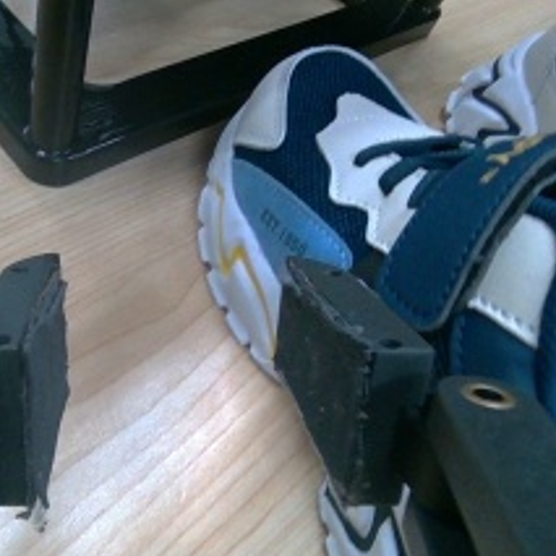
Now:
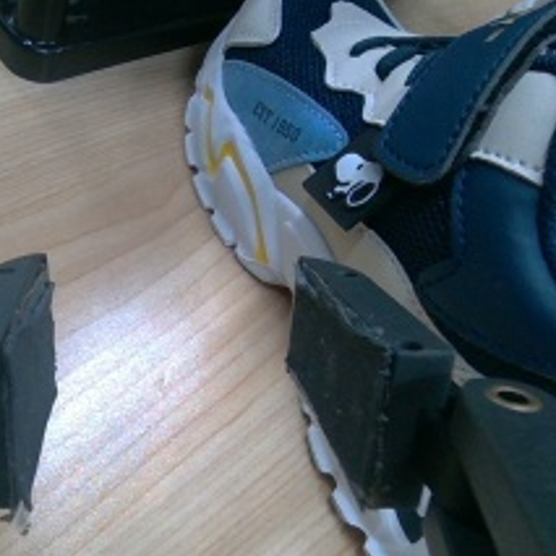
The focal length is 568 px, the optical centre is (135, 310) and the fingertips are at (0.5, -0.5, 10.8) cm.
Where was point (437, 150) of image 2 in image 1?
[434, 297]
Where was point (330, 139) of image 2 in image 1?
[334, 259]
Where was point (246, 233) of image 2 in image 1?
[259, 336]
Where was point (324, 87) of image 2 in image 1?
[329, 200]
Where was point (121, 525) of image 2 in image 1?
out of view
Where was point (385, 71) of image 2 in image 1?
[388, 186]
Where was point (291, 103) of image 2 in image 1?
[296, 215]
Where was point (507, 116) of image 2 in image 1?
[502, 267]
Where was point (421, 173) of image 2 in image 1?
[420, 319]
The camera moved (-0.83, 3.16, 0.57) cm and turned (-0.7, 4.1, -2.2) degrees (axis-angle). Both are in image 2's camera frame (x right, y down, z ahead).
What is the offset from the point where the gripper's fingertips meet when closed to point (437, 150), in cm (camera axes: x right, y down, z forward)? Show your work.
Match in image 1: (434, 297)
Lens distortion: small
With the camera's turn undone = (434, 297) rotated by (0.7, -4.1, 2.2) degrees = (384, 301)
Parallax in y = 301 - 150 = 151 px
Pixels from centre = 301 - 310 = -9 px
Depth = (focal length · move down - pixels from centre · move ahead) / parallax = (568 · 3.16 - (-9) · 0.57) / 151 = (1794.88 - (-5.13)) / 151 = 1800.01 / 151 = 11.9 cm
Right of the camera = (x - centre x) · depth / focal length = (437 - 135) · 11.9 / 568 = 6.3 cm
Down from the camera = (y - centre y) · depth / focal length = (150 - 310) · 11.9 / 568 = -3.4 cm
From the fingertips = (right, down, depth) - fingertips = (6.3, -3.4, 11.9) - (0.5, -0.5, 10.8) = (5.8, -2.9, 1.1) cm
Would the fingertips close on that exact spot? no
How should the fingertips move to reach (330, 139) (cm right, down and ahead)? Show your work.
Match in image 1: (334, 259)
Lens distortion: small
With the camera's turn undone = (334, 259) rotated by (0.7, -4.1, 2.2) degrees = (291, 260)
Parallax in y = 260 - 139 = 121 px
Pixels from centre = 260 - 310 = -50 px
Depth = (focal length · move down - pixels from centre · move ahead) / parallax = (568 · 3.16 - (-50) · 0.57) / 121 = (1794.88 - (-28.5)) / 121 = 1823.38 / 121 = 15.1 cm
Right of the camera = (x - centre x) · depth / focal length = (330 - 135) · 15.1 / 568 = 5.2 cm
Down from the camera = (y - centre y) · depth / focal length = (139 - 310) · 15.1 / 568 = -4.5 cm
From the fingertips = (right, down, depth) - fingertips = (5.2, -4.5, 15.1) - (0.5, -0.5, 10.8) = (4.7, -4.0, 4.3) cm
Would the fingertips close on that exact spot? no
